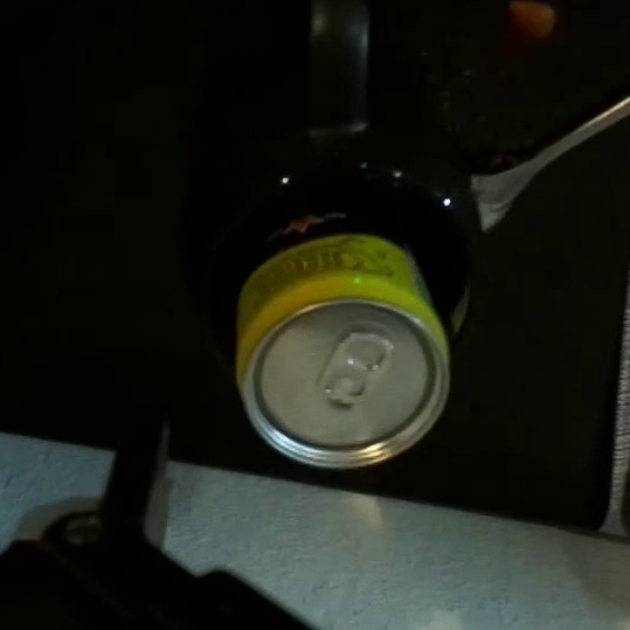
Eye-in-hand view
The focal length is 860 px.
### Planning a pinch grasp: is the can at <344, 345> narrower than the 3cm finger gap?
no

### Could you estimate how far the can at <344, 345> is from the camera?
about 21.7cm

